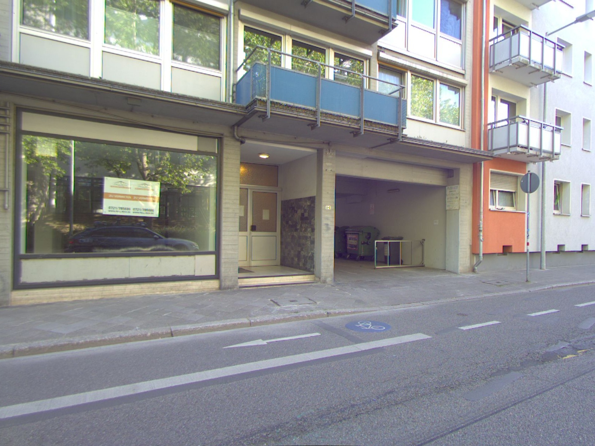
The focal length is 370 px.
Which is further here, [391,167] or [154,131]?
[391,167]

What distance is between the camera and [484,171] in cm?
1211

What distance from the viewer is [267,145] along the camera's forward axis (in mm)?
9315

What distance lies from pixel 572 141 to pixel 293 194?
12.6 metres

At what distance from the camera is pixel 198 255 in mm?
8144

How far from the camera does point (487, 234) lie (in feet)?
40.2

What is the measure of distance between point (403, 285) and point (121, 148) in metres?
7.21

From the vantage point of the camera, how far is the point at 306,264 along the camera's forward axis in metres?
9.91

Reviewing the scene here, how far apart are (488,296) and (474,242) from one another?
395 centimetres

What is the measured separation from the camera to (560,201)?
14.7 m

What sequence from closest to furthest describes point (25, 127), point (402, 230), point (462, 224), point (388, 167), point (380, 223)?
point (25, 127)
point (388, 167)
point (462, 224)
point (402, 230)
point (380, 223)

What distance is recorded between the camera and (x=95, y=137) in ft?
24.0

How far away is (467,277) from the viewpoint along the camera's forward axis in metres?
10.5

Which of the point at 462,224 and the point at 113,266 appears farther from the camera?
the point at 462,224

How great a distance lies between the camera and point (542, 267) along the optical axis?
13061mm

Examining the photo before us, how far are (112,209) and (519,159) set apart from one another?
43.3 ft

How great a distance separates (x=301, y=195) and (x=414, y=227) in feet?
18.4

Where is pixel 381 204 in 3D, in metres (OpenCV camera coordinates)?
(3.62, -0.76, 15.48)

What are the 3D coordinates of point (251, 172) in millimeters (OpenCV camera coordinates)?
(-1362, -1479, 11242)

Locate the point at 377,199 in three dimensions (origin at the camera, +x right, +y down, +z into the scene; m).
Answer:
(3.48, -0.97, 15.77)

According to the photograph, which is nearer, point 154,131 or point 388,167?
point 154,131

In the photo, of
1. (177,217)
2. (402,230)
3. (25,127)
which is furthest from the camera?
(402,230)

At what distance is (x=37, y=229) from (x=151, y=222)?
9.63m
